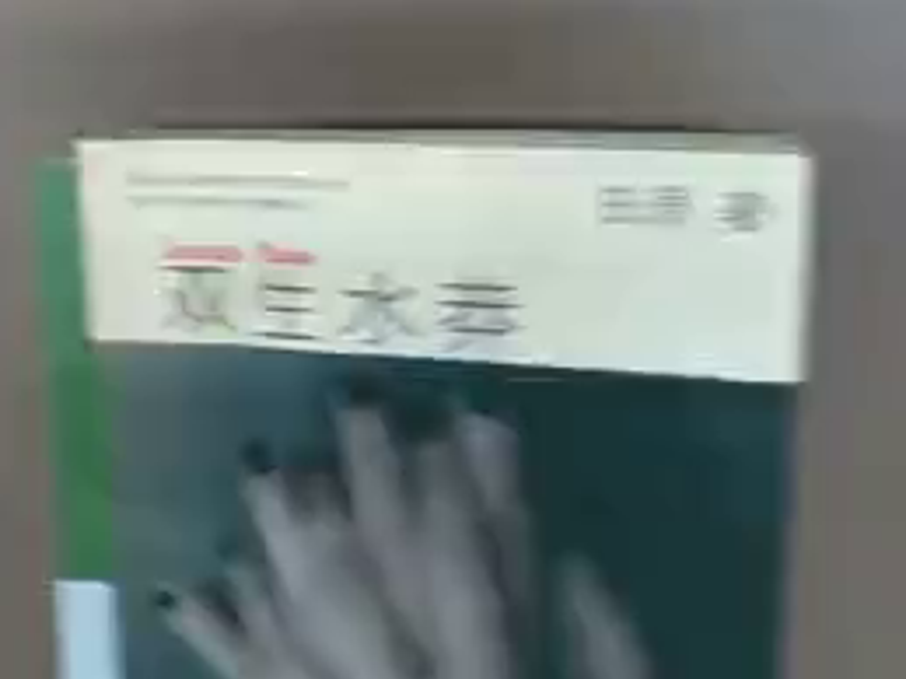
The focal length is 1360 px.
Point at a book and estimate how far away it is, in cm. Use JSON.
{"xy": [421, 407], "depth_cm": 31.7}
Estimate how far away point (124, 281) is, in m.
0.33
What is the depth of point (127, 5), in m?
0.38
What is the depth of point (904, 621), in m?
0.36
